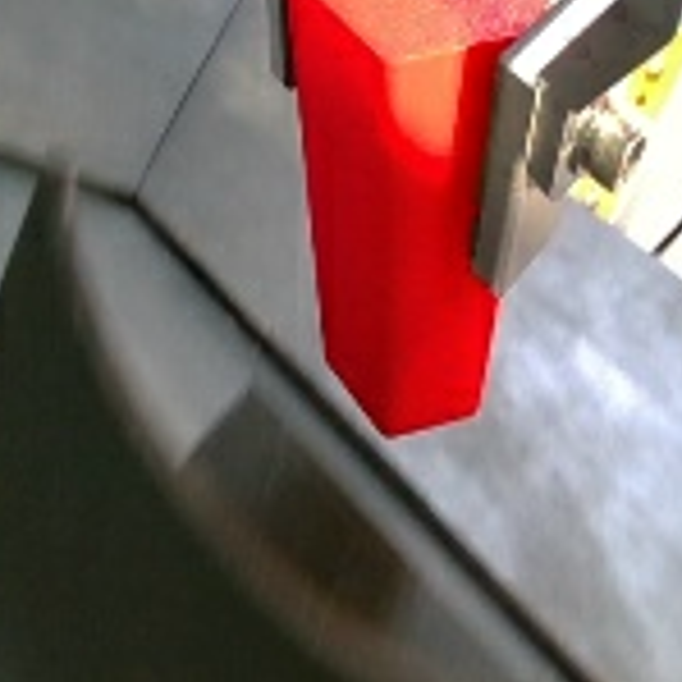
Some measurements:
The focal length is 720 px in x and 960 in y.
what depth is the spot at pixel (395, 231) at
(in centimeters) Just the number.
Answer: 12.9
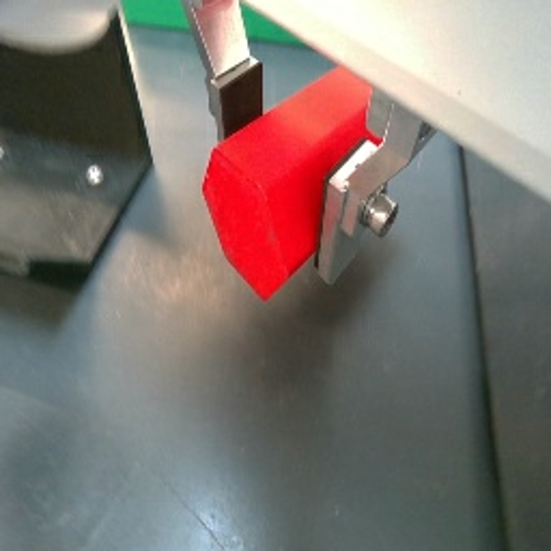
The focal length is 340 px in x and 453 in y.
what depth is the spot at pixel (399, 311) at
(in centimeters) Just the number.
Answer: 17.5
